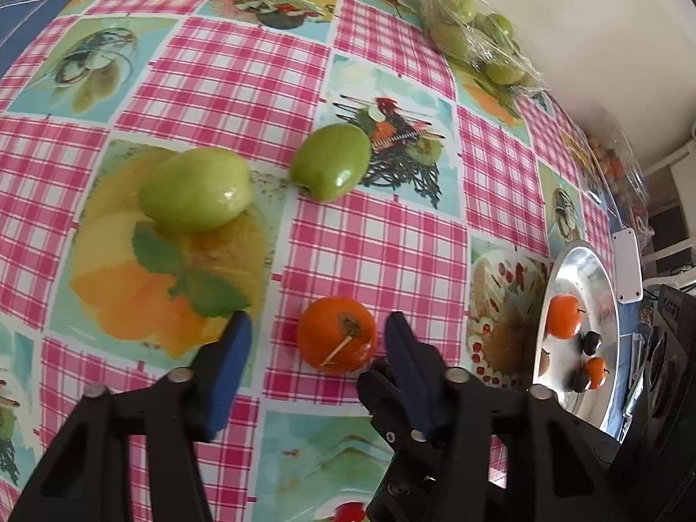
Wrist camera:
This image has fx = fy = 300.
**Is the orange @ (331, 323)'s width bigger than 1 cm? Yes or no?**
Yes.

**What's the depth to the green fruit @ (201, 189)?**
Roughly 11.9 cm.

